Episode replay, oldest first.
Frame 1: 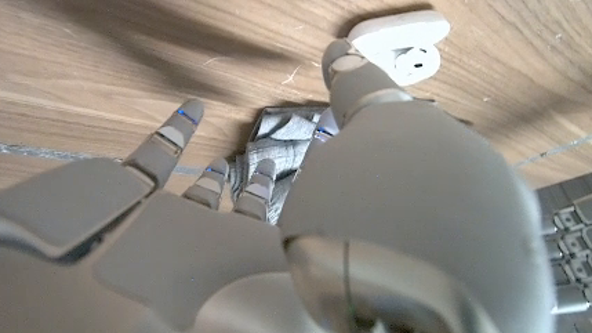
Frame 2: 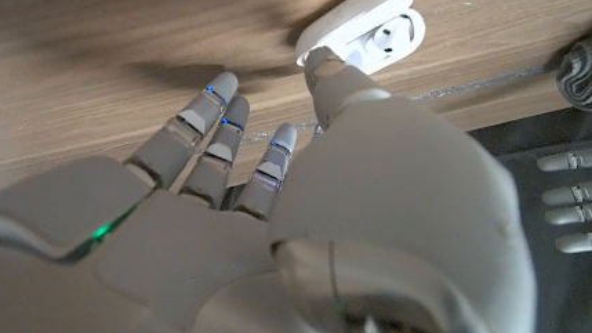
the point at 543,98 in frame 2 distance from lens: 48.0 cm
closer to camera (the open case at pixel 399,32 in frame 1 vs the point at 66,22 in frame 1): the point at 66,22 in frame 1
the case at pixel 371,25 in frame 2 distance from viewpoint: 14.7 cm
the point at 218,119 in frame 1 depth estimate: 26.2 cm
